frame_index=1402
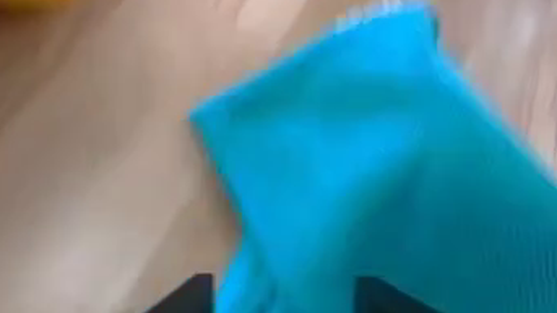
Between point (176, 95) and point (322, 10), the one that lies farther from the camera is point (322, 10).
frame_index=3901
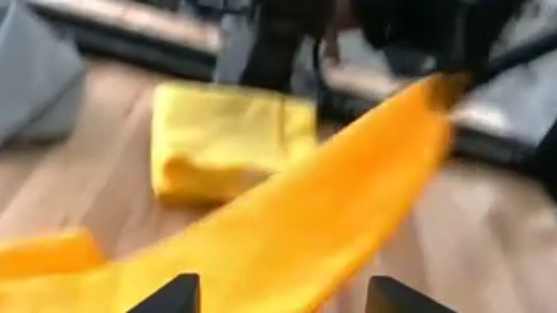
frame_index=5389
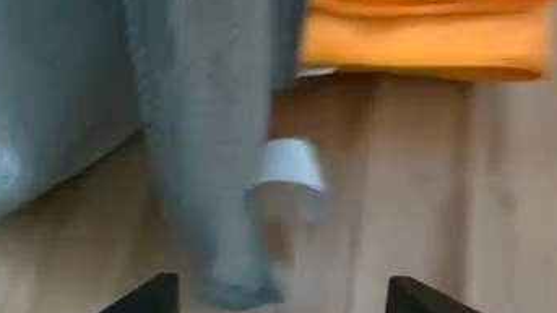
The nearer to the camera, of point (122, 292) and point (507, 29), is point (122, 292).
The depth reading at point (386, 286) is 20.2 cm.
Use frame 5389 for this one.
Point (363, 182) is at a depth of 22.4 cm.
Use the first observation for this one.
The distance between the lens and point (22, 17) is 13.1 cm.
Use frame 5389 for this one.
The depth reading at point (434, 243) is 21.4 cm.
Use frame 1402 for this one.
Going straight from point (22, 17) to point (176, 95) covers 4.3 cm.
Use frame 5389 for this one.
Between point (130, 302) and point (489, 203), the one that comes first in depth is point (130, 302).
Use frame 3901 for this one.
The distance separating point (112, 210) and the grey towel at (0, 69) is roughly 15.5 cm.
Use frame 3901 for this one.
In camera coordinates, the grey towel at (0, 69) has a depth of 43.9 cm.
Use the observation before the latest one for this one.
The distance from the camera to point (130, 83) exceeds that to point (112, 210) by 17.4 cm.
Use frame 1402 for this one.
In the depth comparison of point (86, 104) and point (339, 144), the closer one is point (86, 104).
